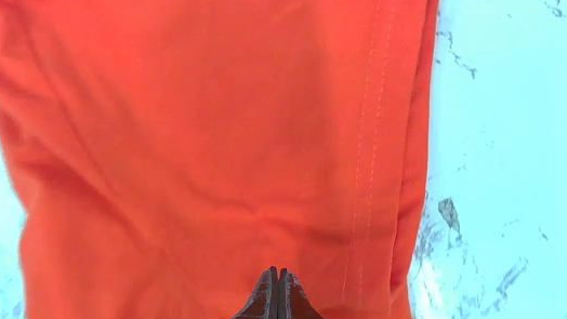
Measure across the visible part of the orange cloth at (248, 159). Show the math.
Physical size ≈ 19.8 cm
Endpoints: (5, 159), (426, 159)
Size in the image = 426 − 5 = 421 px
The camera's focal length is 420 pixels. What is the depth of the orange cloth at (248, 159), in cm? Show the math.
Depth = focal length × physical size ÷ size in the image = 420 × 19.8 ÷ 421 = 19.8 cm
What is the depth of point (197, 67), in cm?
19.4
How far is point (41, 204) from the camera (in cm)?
20.0
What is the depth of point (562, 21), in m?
0.178
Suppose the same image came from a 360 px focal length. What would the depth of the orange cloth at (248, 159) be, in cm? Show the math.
Depth = focal length × physical size ÷ size in the image = 360 × 19.8 ÷ 421 = 16.9 cm
